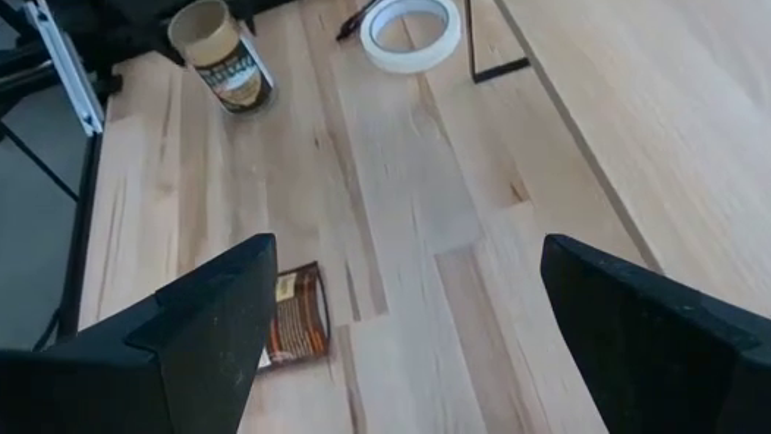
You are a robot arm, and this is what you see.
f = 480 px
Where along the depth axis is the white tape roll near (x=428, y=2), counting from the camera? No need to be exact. ~0.50m
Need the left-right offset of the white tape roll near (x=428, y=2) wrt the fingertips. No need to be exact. 0.05m right
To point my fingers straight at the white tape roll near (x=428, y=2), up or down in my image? up
